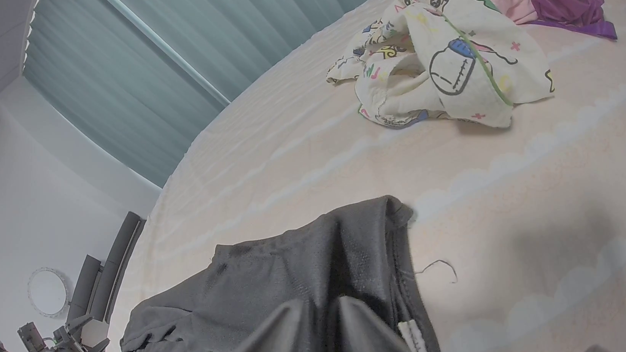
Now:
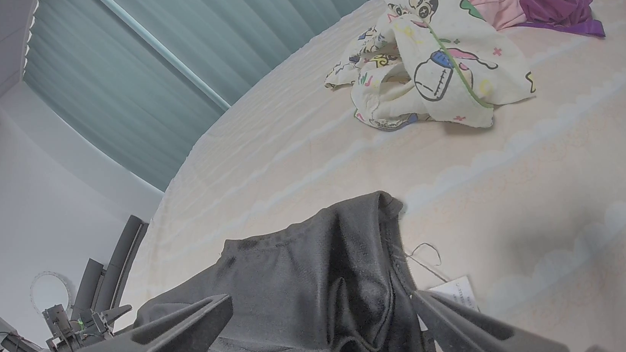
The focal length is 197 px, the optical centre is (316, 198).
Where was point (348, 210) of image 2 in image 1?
[351, 217]
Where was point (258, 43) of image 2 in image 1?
[259, 39]
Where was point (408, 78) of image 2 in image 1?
[420, 70]
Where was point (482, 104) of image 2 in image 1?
[505, 100]
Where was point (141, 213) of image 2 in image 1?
[139, 209]
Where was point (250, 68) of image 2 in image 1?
[250, 64]
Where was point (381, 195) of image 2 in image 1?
[389, 200]
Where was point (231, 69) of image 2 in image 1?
[231, 65]
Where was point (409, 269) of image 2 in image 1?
[418, 287]
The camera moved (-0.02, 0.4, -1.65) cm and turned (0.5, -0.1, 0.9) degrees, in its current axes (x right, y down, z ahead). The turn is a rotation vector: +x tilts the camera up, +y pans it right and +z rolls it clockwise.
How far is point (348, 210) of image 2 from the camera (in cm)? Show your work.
In image 1: (351, 217)
Lens distortion: small
With the camera's turn undone = (351, 217) rotated by (-0.5, 0.1, -0.9) degrees = (352, 218)
Parallax in y = 218 - 210 = 8 px, too small to triangulate
Estimated depth ≈ 12.7 cm
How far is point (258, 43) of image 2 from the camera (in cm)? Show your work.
In image 1: (259, 39)
Lens distortion: too large to triangulate
Estimated depth ≈ 108.5 cm
